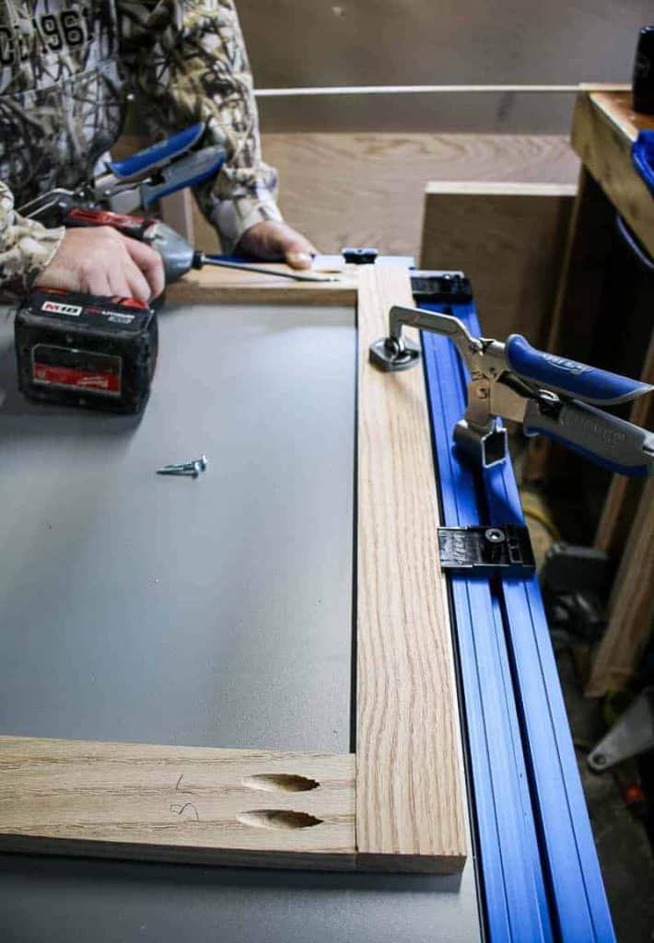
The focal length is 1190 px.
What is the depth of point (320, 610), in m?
0.947
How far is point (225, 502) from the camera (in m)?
1.036
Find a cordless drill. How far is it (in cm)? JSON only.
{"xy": [95, 330], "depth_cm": 111.3}
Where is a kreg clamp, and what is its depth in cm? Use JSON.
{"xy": [138, 179], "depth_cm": 133.9}
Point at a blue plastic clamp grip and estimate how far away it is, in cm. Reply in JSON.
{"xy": [570, 376], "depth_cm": 95.8}
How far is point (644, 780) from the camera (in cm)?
151.7
